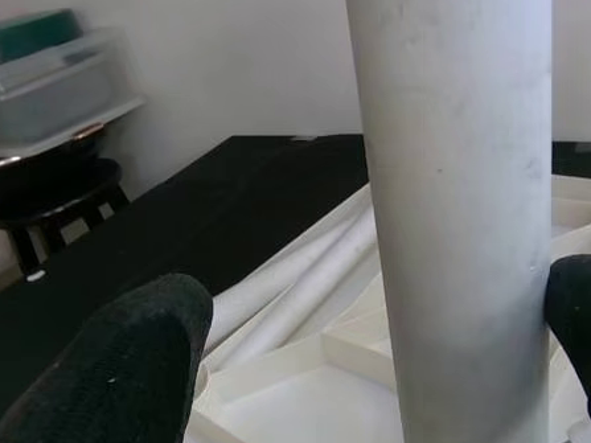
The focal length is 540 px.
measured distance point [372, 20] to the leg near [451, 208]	3 centimeters
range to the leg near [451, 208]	8 centimeters
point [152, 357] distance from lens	8 centimeters
